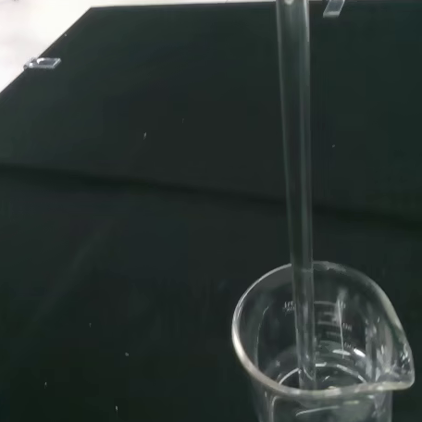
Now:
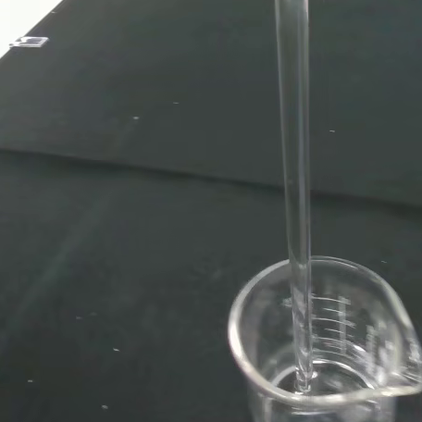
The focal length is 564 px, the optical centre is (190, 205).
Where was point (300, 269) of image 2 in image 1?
[302, 274]
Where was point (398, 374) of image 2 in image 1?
[391, 371]
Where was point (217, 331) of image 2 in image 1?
[222, 338]
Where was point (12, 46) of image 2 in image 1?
[26, 68]
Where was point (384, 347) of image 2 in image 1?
[380, 349]
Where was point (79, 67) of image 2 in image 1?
[90, 86]
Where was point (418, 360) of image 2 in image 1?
[407, 358]
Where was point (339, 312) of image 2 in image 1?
[336, 315]
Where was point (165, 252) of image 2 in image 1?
[173, 262]
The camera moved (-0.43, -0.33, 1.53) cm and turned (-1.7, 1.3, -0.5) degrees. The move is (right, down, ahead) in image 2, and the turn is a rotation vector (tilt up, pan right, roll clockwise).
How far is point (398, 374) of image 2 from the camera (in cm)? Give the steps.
Same point in image 1: (391, 371)
Lens distortion: small
With the camera's turn undone = (391, 371) rotated by (1.7, -1.3, 0.5) degrees = (374, 353)
Shift in x = 374 − 398 = -24 px
Pixels from centre = 374 − 190 = 184 px
Depth = (focal length × move right − pixels from centre × move ahead) ÷ shift = (564 × (-0.43) − 184 × 1.53) ÷ (-24) = (-242.52 − 281.52) ÷ (-24) = -524.04 ÷ (-24) = 21.8 cm
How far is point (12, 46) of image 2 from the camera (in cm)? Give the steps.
Same point in image 1: (26, 68)
Lens distortion: small
With the camera's turn undone = (26, 68) rotated by (1.7, -1.3, 0.5) degrees = (12, 48)
Shift in y = 48 − 46 = 2 px, too small to triangulate
Depth by eye ≈ 67.0 cm
